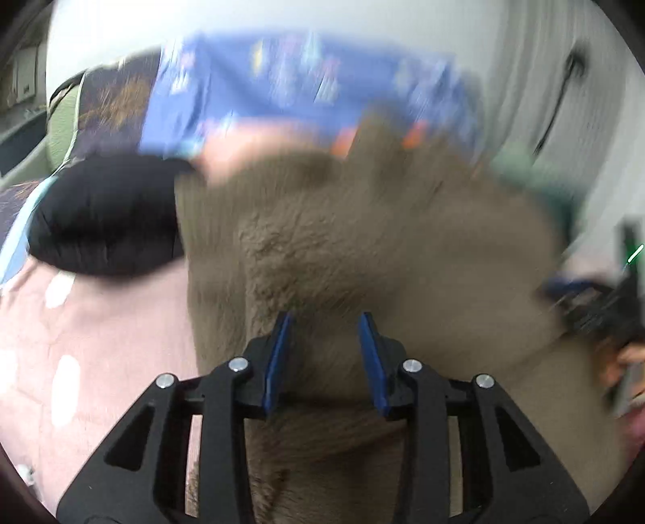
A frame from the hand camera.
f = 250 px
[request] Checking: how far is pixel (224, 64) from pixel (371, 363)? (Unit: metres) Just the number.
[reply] 1.018
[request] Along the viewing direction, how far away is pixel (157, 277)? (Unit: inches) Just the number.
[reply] 8.3
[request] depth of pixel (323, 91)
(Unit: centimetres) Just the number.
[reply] 77.0
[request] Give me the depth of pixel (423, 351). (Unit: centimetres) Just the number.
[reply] 13.6
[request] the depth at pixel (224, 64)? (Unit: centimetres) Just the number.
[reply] 65.6
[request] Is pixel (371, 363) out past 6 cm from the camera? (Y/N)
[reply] Y.
